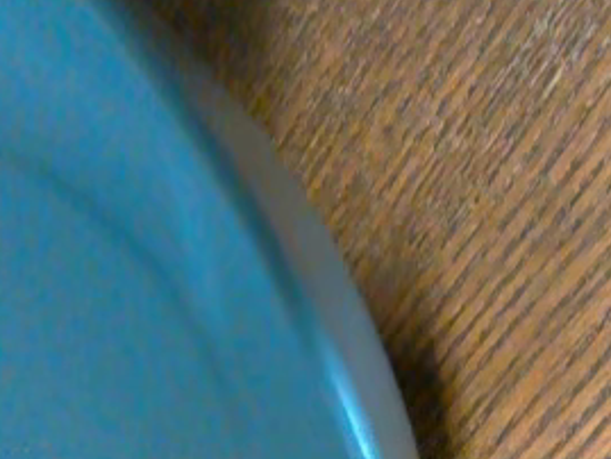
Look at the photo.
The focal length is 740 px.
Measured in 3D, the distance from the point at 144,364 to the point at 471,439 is 2.0 in.
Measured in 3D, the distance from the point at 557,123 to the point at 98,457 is 3.6 in.
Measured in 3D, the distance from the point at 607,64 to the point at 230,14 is 2.1 in.
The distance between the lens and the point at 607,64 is 3.5 in.
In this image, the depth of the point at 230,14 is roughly 4.3 in.
